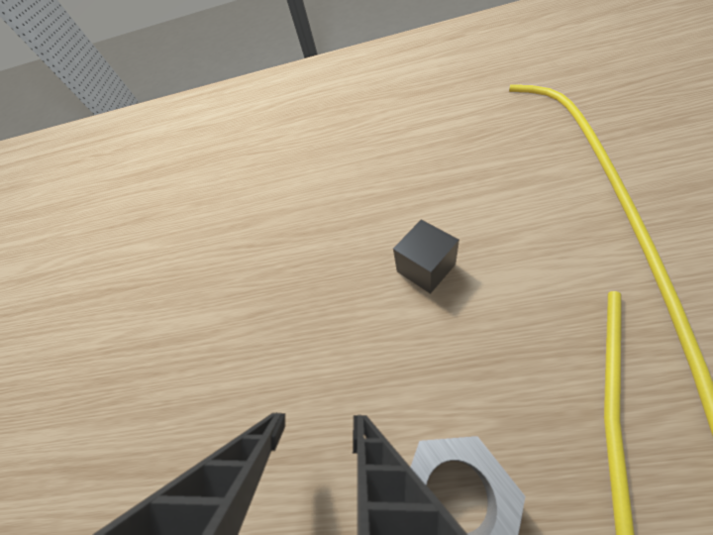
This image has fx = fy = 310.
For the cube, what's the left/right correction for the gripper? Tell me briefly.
5.1 cm right or so.
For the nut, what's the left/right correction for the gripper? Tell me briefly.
6.6 cm right or so.
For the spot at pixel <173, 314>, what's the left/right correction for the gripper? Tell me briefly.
10.6 cm left or so.
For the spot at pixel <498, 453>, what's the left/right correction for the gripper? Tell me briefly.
7.6 cm right or so.
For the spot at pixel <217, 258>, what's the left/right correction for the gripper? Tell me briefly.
8.5 cm left or so.
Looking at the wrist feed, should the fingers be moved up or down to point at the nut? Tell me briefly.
The answer is down.
